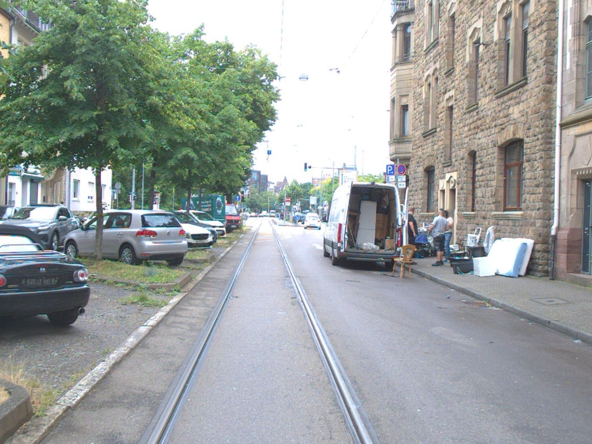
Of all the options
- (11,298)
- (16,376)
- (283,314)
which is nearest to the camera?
(16,376)

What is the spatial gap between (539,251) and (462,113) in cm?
839

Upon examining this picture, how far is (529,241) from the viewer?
17781 millimetres

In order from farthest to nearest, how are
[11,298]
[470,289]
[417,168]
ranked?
[417,168] → [470,289] → [11,298]

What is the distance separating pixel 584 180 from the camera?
53.2 feet

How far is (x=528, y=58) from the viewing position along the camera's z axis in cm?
1861

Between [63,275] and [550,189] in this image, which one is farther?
[550,189]

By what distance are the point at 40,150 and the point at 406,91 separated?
23.4 metres

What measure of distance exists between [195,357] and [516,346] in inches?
166

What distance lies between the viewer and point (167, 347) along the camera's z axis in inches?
312

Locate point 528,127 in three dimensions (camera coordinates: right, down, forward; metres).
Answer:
(6.19, -2.40, 18.49)

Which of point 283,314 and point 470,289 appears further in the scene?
point 470,289

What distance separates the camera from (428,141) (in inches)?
1205

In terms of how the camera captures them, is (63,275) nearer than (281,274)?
Yes

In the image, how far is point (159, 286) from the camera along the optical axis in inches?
509

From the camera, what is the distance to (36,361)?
21.7 ft

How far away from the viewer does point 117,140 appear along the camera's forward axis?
586 inches

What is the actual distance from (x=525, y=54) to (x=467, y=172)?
17.5ft

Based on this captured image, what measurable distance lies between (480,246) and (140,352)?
15.0 metres

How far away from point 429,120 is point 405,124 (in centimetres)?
454

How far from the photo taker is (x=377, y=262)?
2099cm

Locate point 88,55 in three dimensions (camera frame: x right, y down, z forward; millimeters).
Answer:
(-4374, -3333, 14449)

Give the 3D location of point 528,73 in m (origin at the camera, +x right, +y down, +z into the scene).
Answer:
(6.20, -3.79, 18.53)
